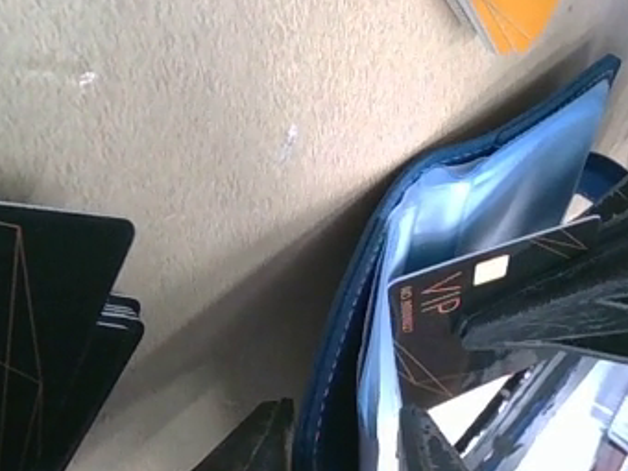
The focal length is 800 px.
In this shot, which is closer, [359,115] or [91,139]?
[91,139]

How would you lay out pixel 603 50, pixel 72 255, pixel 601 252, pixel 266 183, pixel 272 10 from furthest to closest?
1. pixel 603 50
2. pixel 601 252
3. pixel 266 183
4. pixel 272 10
5. pixel 72 255

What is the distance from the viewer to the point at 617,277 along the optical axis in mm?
189

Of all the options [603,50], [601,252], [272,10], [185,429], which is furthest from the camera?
[603,50]

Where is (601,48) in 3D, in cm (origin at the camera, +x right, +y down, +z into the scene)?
(8.5, -5.5, 23.2)

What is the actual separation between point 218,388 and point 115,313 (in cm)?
5.3

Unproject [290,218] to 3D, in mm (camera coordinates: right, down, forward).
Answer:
(-4, -3, 150)

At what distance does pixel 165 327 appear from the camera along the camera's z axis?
0.450 ft

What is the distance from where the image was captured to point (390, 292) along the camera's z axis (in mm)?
183

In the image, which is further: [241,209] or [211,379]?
[211,379]

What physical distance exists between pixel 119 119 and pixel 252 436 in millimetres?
50

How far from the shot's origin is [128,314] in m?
0.12

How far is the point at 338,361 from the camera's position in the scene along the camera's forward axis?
165mm

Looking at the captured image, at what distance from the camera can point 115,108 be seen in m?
0.10

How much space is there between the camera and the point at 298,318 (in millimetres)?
172

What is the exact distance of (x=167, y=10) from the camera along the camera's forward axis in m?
0.10

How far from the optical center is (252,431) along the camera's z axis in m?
0.12

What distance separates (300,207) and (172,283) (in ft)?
0.10

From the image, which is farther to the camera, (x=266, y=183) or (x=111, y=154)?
(x=266, y=183)

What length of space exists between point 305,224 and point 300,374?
0.155 ft

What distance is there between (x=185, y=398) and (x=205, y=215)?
1.67 inches

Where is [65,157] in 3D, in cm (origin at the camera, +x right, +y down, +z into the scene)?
(-3.1, -1.0, 10.4)

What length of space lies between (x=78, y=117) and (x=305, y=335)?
90 mm
